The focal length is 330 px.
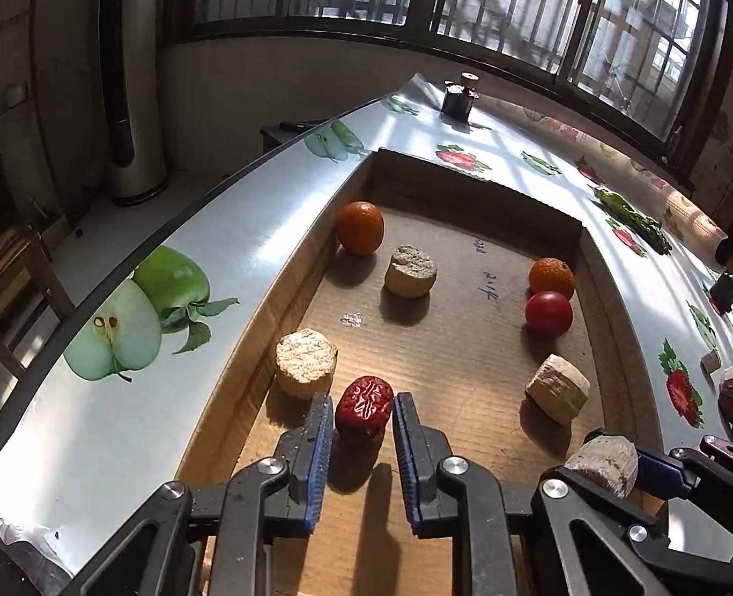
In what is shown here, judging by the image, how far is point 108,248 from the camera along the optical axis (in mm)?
1192

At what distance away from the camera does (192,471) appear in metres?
0.08

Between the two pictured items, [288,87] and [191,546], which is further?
[288,87]

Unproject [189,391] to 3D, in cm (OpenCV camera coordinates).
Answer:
(-8.0, 4.1, 12.9)

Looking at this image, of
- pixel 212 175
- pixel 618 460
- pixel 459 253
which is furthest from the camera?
pixel 212 175

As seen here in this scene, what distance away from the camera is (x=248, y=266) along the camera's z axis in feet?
0.61

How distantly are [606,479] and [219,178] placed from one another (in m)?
1.95

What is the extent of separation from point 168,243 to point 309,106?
1.36 m

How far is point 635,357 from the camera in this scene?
5.92 inches

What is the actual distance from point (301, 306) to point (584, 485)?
0.14 meters

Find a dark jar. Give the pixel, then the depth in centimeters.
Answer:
(459, 100), 51.9 centimeters

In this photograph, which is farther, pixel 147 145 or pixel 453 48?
pixel 147 145

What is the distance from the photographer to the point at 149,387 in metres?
0.12

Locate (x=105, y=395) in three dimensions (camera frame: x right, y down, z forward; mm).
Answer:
(-119, 42, 110)

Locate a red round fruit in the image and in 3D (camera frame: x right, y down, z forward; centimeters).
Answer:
[548, 313], at (10.7, 0.8, 17.2)

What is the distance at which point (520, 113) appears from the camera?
0.56 meters

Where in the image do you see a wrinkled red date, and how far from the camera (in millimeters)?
(363, 411), 115 millimeters

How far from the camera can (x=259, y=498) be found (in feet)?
0.20

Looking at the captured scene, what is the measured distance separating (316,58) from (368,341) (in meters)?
1.39

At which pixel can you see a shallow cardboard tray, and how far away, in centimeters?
[478, 183], 25.3 centimeters

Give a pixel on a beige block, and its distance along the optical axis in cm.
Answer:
(307, 363), 13.3 cm

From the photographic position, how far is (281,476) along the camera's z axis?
0.07 m
